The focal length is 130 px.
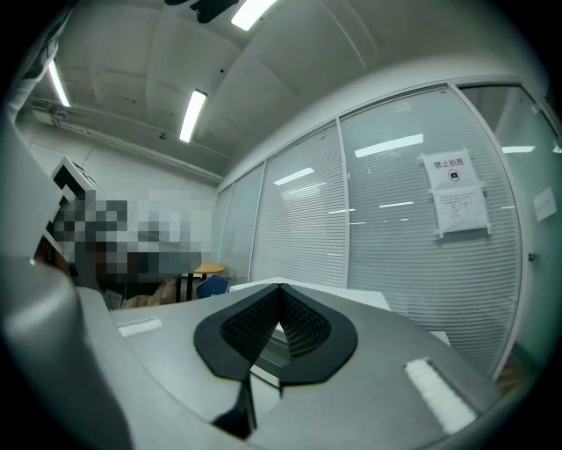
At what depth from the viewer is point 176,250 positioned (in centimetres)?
12.4

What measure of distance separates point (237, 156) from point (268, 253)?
251.1 centimetres

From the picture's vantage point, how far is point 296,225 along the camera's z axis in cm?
112.2

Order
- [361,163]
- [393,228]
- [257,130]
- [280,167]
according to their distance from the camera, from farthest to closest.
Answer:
[257,130], [280,167], [361,163], [393,228]

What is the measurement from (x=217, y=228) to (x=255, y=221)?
150.4 cm

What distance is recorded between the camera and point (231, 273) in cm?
176.4

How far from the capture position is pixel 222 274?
6.477ft

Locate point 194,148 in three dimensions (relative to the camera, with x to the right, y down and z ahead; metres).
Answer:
(-2.323, -1.901, 2.883)

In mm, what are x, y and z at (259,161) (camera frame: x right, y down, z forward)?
(-340, -884, 1890)

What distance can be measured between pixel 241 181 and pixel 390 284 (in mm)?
2381

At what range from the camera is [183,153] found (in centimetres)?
274.3

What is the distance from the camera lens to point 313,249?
95.0 centimetres

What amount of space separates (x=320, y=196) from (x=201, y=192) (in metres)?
3.303

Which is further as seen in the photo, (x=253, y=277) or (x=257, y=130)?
(x=257, y=130)

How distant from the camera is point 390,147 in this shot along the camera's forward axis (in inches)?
26.09

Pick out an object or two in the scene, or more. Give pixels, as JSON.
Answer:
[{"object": "oven", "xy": [356, 298]}]

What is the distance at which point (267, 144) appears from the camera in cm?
188.3
